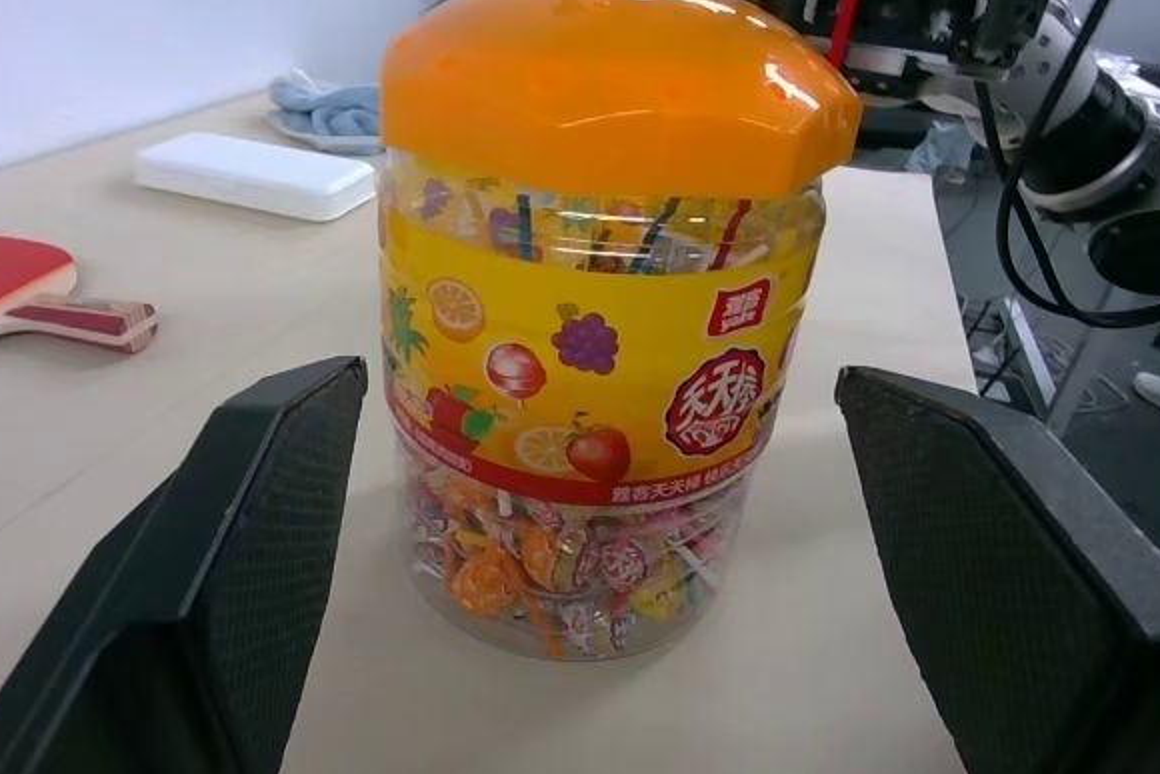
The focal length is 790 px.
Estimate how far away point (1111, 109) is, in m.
0.337
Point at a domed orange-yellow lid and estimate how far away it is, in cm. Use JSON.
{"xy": [579, 81], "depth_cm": 16.7}
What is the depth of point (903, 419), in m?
0.088
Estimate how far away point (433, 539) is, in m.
0.250
